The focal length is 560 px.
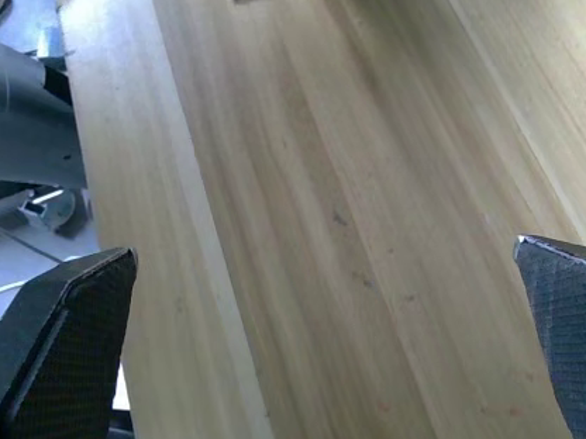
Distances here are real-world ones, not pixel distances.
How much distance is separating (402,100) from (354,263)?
0.07 metres

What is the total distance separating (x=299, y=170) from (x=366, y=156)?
1.10 inches

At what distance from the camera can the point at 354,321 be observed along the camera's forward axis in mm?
205

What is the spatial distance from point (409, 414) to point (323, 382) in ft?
0.10

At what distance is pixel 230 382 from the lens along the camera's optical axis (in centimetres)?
20.4

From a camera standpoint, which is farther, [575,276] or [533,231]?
[533,231]

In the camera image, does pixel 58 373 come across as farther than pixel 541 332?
No

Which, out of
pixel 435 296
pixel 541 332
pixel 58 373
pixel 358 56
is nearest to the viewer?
pixel 58 373

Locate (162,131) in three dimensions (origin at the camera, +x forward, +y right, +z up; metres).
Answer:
(0.247, -0.058, 0.039)

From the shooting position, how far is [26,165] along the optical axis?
39.4 centimetres

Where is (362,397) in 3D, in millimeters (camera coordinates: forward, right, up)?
(196, 24, -63)

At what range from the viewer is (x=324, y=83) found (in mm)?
243

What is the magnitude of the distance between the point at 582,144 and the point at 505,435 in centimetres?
11.3

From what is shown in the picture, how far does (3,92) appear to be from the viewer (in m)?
0.35

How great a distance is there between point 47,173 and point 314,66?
25.9cm

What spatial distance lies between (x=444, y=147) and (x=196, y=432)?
145mm

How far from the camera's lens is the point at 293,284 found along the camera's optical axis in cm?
21.3

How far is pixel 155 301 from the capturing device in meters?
0.22

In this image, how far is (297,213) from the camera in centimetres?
22.3

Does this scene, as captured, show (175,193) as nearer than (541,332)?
No

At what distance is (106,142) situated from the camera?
9.83 inches

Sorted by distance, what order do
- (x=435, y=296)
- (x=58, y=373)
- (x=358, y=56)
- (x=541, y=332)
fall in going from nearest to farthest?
(x=58, y=373) → (x=541, y=332) → (x=435, y=296) → (x=358, y=56)

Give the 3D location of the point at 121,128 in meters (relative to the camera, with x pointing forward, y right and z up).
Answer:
(0.251, -0.078, 0.041)
